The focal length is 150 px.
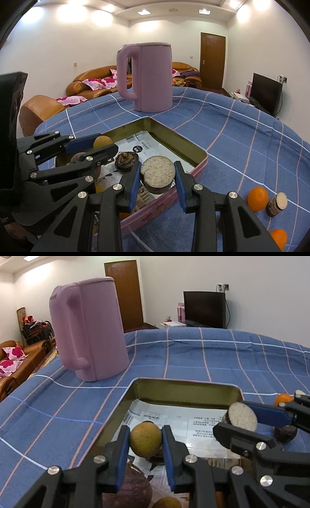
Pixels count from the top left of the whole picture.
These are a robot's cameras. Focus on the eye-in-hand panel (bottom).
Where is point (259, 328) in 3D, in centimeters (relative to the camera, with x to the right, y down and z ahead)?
(100.2, -51.8, 114.4)

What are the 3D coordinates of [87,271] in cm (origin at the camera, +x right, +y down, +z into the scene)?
(-170.1, -295.6, 296.8)

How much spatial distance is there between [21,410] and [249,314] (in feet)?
5.656

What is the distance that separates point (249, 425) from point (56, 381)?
1.209 ft

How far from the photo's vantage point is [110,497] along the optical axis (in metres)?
0.080

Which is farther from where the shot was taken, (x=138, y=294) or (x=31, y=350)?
(x=138, y=294)

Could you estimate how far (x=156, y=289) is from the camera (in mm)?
2995

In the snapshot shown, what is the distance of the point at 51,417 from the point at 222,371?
350 millimetres

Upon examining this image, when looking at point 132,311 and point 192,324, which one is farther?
point 132,311

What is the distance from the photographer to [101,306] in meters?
0.261

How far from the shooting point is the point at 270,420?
0.348ft

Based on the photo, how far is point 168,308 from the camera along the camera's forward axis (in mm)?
2820

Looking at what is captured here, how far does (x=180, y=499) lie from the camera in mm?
114

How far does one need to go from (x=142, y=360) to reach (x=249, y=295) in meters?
1.443

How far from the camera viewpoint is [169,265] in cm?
220.7

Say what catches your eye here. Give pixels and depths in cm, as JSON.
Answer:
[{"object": "large purple fruit", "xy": [128, 492], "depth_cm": 8.5}, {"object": "open tin box", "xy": [185, 386], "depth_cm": 20.9}, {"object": "yellow-green round fruit", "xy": [145, 438], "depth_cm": 10.3}]

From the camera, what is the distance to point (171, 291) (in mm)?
2474

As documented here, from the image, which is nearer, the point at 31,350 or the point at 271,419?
the point at 271,419
